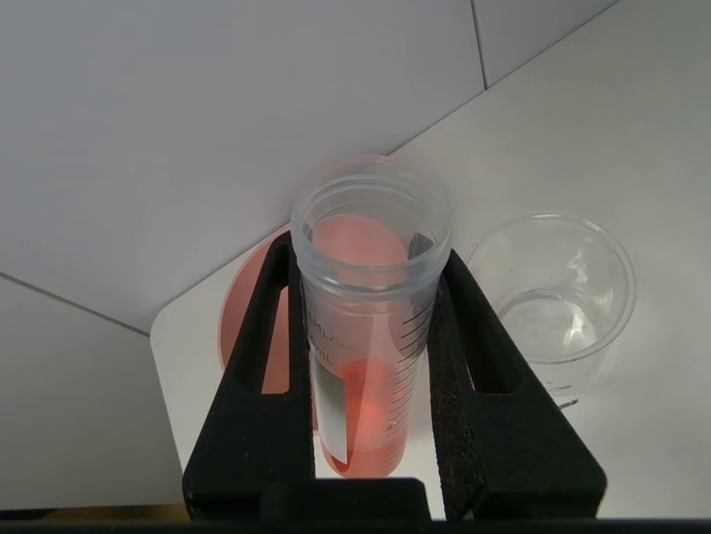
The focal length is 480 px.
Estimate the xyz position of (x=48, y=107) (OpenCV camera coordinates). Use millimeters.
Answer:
(-180, -93, 266)

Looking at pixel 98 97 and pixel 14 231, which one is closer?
pixel 98 97

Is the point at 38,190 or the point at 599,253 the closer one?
the point at 599,253

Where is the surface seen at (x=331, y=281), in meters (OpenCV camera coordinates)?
(-0.005, 0.003, 0.099)

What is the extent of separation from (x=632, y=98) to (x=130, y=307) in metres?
0.462

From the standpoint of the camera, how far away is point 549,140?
0.398 meters

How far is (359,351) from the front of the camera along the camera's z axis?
0.112m

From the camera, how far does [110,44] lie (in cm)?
25.7

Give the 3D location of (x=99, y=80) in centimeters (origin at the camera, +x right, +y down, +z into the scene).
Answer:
(-15.1, -10.9, 26.9)

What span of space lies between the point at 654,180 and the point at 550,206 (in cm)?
7.0

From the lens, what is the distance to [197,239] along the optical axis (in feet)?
1.343

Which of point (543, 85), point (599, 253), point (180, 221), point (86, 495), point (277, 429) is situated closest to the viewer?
point (277, 429)

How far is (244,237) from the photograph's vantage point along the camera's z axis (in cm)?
43.9

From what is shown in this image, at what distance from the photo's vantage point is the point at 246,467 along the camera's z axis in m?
0.066

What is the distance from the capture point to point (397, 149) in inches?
17.48

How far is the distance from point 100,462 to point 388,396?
0.697 metres

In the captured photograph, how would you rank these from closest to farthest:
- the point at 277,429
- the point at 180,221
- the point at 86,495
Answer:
the point at 277,429, the point at 180,221, the point at 86,495

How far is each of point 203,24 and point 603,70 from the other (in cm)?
32.2

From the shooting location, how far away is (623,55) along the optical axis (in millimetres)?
406

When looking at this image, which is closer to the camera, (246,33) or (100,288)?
(246,33)

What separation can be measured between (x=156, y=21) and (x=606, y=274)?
0.285 m

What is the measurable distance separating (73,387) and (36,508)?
349 millimetres

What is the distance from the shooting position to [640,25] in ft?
1.348
